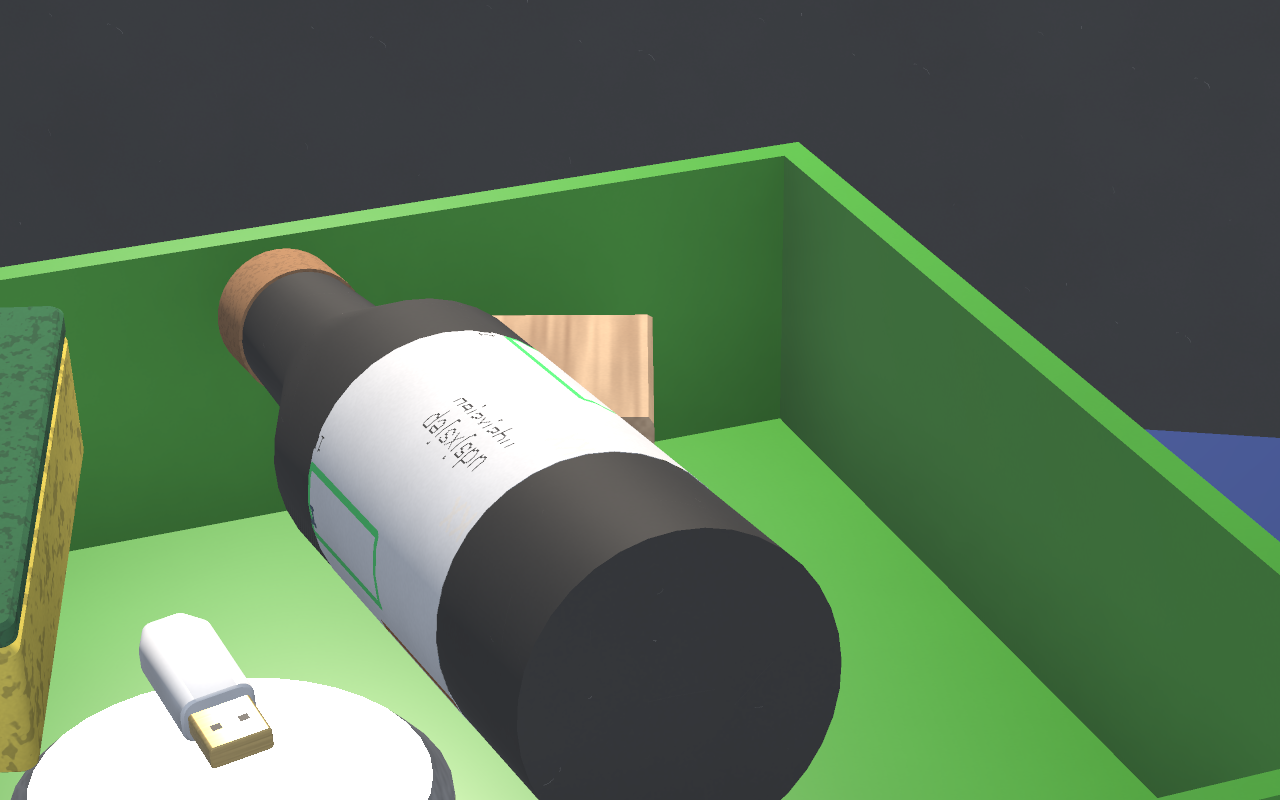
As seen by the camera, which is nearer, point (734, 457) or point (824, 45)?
point (734, 457)

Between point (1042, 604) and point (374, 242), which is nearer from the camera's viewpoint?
point (1042, 604)

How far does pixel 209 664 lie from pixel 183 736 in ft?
0.05

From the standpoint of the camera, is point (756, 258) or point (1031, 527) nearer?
point (1031, 527)

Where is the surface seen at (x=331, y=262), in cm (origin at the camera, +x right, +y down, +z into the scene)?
(-7.2, -3.2, 79.3)

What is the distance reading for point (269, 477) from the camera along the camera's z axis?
0.81 m

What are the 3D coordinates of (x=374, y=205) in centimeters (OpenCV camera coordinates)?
(-8.9, -6.5, 113.0)

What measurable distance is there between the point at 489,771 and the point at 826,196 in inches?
6.97

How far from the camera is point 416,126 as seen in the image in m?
1.11

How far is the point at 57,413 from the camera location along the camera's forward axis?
69.1 cm

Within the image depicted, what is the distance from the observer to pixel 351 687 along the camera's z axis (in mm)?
742

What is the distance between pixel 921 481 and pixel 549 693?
0.24 meters

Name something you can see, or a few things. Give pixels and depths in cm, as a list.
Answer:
- bottle [535,547]: 57.4 cm

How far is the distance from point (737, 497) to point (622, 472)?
235mm

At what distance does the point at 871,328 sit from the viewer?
79.6 centimetres

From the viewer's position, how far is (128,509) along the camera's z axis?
79.9 centimetres

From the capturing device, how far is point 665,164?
2.700ft

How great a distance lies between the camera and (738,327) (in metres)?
0.84
